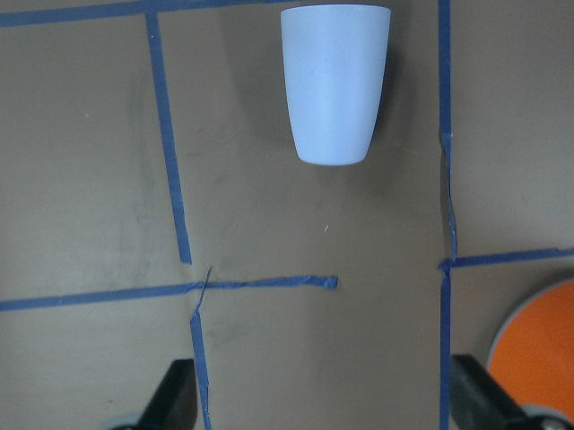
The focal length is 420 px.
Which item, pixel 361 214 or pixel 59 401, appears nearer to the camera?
pixel 361 214

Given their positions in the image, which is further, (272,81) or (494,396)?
(272,81)

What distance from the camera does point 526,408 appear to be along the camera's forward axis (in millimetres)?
395

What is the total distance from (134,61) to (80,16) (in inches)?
2.04

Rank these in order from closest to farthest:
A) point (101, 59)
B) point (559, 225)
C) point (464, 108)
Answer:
point (101, 59) → point (464, 108) → point (559, 225)

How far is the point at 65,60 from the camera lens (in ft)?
1.097

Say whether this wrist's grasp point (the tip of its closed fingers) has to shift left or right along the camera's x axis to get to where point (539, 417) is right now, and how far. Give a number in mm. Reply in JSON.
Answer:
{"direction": "right", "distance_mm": 52}

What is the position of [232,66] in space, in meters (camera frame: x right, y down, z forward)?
(-0.045, -0.123, 0.341)

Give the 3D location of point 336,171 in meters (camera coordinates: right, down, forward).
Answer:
(0.043, -0.039, 0.365)

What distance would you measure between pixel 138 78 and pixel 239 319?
0.230 meters

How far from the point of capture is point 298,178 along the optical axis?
1.198 feet

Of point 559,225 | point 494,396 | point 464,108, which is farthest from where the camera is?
point 559,225

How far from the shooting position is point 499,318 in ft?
1.325

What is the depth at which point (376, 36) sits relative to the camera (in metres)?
0.278

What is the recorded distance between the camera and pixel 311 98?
291 mm

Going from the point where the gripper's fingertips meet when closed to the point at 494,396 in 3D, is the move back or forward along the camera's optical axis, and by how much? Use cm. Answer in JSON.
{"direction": "back", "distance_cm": 4.5}

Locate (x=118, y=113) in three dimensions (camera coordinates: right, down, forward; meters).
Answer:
(-0.140, -0.086, 0.345)

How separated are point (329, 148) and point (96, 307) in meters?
0.259

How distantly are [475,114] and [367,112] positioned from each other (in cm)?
12.3

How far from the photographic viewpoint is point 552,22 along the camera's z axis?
344 mm

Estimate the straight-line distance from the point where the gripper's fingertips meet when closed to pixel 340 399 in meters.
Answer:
0.289

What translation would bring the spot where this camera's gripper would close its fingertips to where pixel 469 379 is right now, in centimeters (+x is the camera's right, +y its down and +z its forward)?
(4.4, -0.7, -3.1)

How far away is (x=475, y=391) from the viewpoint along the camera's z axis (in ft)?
0.408

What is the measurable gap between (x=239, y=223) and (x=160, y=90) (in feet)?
0.427

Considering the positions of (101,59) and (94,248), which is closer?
(101,59)

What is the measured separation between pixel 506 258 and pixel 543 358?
0.099 meters

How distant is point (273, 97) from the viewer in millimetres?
349
